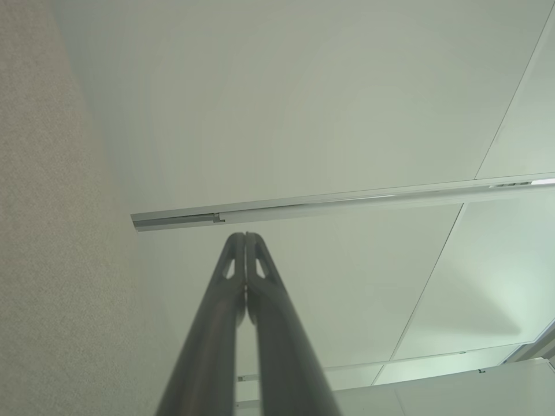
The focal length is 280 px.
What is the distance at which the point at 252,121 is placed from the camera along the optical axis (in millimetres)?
691

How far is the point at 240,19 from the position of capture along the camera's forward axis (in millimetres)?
568

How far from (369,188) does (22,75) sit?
803mm

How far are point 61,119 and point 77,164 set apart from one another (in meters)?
0.049

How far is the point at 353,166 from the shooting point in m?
0.812

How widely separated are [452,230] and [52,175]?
1115mm

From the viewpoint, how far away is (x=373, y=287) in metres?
1.125

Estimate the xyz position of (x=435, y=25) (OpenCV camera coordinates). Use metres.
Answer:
(0.337, -0.392, 0.637)

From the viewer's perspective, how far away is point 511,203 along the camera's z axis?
975mm

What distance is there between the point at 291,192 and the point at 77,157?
596mm

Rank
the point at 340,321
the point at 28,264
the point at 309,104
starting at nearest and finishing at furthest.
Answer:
the point at 28,264, the point at 309,104, the point at 340,321

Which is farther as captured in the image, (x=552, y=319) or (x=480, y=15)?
(x=552, y=319)

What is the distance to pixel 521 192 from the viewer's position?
94.2 centimetres

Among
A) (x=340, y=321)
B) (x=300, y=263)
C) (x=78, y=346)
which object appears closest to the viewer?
(x=78, y=346)

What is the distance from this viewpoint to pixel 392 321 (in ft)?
4.233

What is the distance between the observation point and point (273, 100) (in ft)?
2.216

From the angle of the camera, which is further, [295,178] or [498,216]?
[498,216]

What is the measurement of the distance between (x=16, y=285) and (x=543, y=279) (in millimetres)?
1773

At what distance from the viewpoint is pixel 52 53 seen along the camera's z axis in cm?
27.6

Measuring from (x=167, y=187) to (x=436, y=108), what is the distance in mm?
719

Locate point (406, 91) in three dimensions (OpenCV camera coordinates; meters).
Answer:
(0.307, -0.280, 0.713)

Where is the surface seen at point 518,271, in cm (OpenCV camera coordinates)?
(99.8, 26.5, 121.8)
